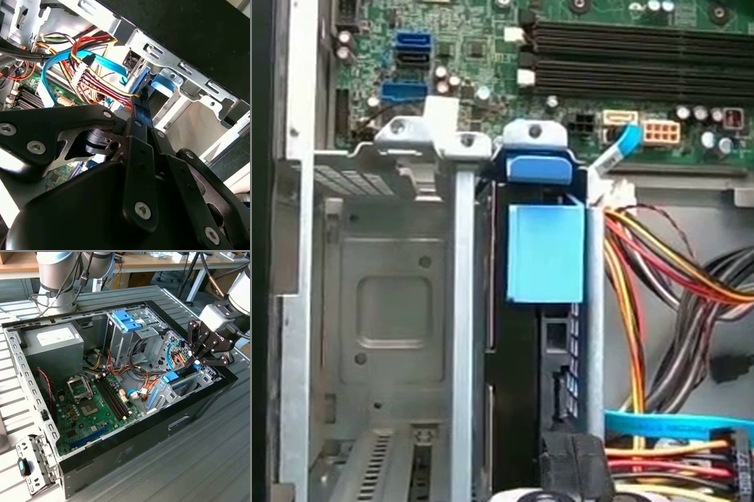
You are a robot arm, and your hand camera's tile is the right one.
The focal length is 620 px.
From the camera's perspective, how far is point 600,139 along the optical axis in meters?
0.310

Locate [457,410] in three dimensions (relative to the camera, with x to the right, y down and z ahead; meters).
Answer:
(-0.012, 0.042, 0.168)

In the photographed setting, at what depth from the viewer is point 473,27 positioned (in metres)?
0.304

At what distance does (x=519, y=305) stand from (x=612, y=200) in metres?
0.158

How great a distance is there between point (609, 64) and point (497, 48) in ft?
0.186

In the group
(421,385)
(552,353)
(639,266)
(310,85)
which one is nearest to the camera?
(310,85)

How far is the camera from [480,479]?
6.73 inches

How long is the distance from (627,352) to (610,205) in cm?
7.7

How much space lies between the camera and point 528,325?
170mm

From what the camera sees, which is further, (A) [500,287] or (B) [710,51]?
(B) [710,51]

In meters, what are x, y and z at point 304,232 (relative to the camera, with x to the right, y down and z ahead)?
(-0.048, -0.004, 0.151)

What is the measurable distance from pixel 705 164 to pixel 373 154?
20.5cm

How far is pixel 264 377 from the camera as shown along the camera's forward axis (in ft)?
0.470

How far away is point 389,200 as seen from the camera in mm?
310

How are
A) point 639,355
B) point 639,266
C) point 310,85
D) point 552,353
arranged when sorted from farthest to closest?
point 639,266, point 639,355, point 552,353, point 310,85

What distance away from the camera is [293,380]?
0.494 ft

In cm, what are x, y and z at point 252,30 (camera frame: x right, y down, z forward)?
(-5.7, -5.1, 14.2)

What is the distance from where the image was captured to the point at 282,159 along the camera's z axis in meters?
0.148

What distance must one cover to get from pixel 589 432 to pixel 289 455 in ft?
0.258

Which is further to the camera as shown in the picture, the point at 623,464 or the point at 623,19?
the point at 623,19

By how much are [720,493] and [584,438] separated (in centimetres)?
4.5

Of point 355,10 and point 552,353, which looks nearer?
point 552,353

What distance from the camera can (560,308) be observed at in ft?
0.561
